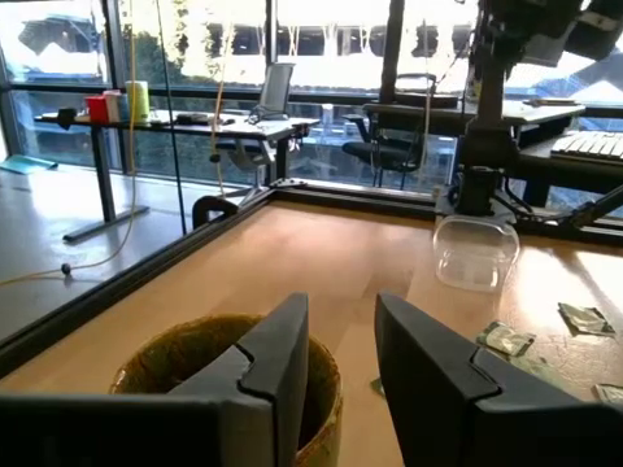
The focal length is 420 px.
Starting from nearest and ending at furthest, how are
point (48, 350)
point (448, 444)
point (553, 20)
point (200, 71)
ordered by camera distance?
1. point (448, 444)
2. point (48, 350)
3. point (553, 20)
4. point (200, 71)

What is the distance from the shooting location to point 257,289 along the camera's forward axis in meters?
0.47

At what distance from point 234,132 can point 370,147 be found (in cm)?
85.2

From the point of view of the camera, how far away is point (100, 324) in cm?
39.4

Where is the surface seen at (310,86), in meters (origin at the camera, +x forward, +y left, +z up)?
(2.517, 0.007, 0.879)

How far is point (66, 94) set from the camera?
322.4 cm

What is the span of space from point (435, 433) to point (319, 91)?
8.472 feet

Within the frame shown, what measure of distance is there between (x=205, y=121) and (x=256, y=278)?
55.03 inches

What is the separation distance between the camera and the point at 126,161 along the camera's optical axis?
3222 mm

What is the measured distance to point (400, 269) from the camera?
1.767 feet

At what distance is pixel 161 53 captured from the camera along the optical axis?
2668 mm

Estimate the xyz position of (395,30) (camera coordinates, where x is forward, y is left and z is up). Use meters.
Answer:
(1.145, -0.224, 0.548)

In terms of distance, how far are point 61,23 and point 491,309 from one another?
368.5 centimetres

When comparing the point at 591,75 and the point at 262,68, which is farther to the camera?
the point at 262,68

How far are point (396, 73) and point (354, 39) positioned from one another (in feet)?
4.48

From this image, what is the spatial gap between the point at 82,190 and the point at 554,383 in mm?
3447

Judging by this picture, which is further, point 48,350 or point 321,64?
point 321,64

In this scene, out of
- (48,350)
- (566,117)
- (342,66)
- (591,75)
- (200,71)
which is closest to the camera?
(48,350)

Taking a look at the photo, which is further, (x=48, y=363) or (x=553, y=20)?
(x=553, y=20)

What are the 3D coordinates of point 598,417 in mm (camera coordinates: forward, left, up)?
(38, -25, -16)

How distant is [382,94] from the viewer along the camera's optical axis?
116.7 centimetres

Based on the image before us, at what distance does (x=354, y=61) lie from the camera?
7.871 feet

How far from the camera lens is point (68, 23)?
3.01 metres
